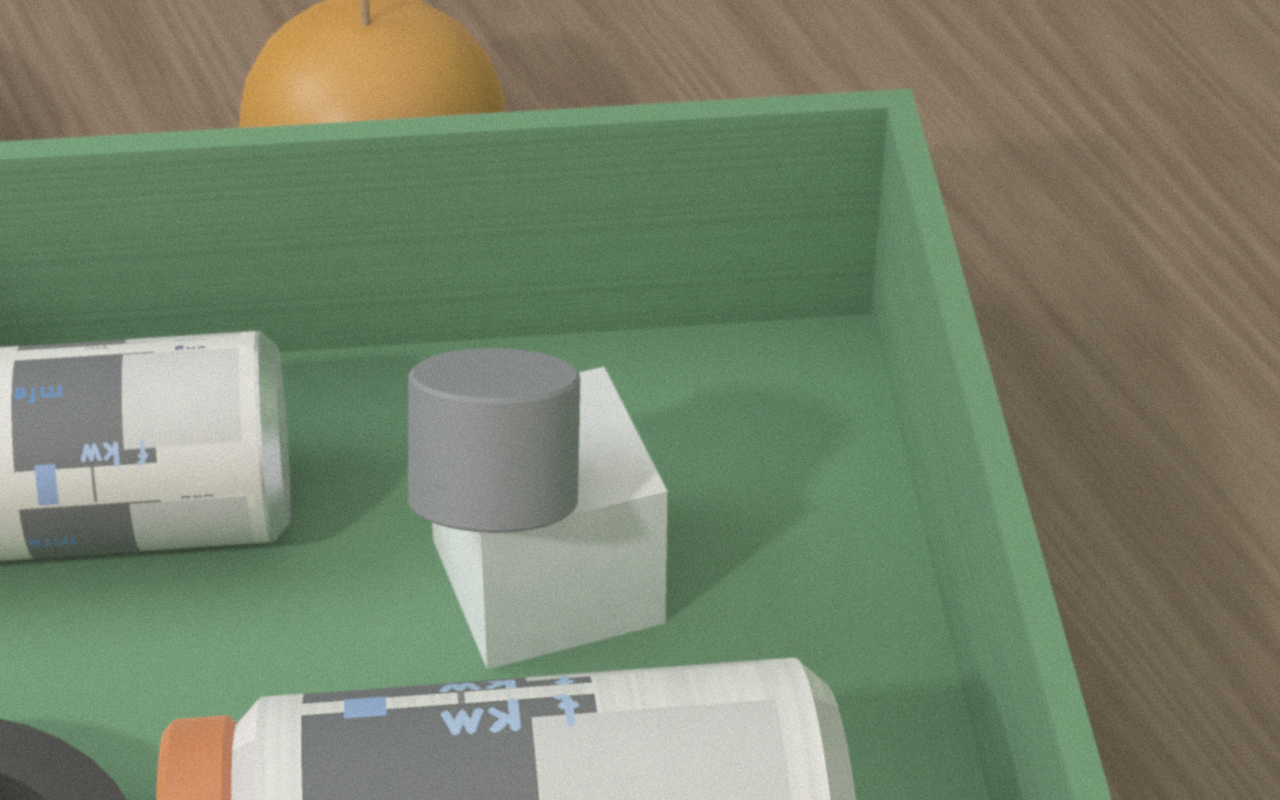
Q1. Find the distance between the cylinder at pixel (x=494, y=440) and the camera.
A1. approx. 25.2 inches

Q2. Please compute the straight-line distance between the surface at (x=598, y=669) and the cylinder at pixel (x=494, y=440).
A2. approx. 3.4 inches

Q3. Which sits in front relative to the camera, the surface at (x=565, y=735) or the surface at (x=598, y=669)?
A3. the surface at (x=565, y=735)

